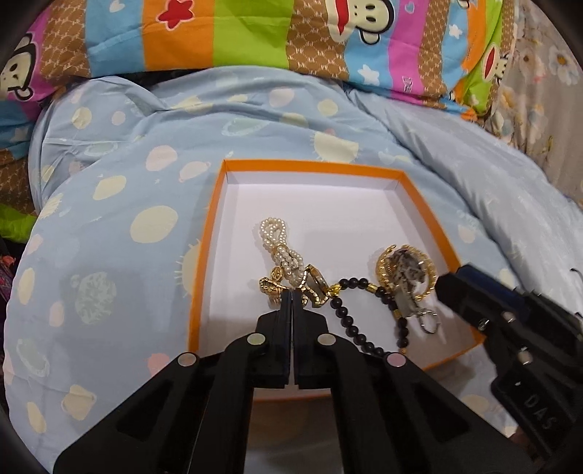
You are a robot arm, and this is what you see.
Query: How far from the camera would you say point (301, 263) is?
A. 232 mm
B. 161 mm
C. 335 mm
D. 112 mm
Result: B. 161 mm
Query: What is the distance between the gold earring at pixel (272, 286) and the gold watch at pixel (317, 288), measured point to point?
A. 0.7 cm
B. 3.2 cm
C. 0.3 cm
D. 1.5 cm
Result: B. 3.2 cm
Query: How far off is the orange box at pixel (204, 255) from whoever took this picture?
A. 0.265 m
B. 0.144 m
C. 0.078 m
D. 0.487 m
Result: B. 0.144 m
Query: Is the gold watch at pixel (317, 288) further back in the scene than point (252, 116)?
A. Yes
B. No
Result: B. No
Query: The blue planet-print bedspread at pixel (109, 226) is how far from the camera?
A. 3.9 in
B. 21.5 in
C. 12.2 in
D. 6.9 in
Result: D. 6.9 in
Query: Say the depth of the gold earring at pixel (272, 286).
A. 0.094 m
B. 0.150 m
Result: B. 0.150 m
